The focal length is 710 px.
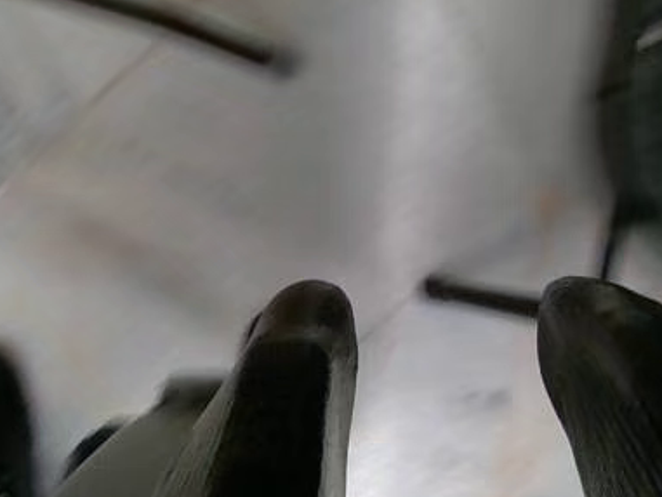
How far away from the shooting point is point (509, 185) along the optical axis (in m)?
0.635

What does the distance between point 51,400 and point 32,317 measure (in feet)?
0.255

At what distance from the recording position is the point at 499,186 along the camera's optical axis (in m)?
0.636

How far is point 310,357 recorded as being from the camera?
72mm

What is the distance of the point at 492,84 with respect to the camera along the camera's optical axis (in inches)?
24.99

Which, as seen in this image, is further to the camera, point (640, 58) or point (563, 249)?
point (563, 249)

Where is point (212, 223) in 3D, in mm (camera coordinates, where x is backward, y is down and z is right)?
(-646, -23, -106)

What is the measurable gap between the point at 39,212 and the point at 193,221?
14.1 cm

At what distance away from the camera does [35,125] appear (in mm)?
654

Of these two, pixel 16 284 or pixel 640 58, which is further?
pixel 16 284

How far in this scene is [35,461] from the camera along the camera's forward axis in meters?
0.654

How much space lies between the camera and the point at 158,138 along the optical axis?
648mm

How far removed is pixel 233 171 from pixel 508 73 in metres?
0.265

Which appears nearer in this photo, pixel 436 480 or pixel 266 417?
pixel 266 417

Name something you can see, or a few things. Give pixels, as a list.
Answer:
- marble floor (341,73)

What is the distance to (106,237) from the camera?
0.650 m

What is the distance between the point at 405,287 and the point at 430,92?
0.179 metres

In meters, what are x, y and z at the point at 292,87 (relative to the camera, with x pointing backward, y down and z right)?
(-0.641, -0.146, -0.034)
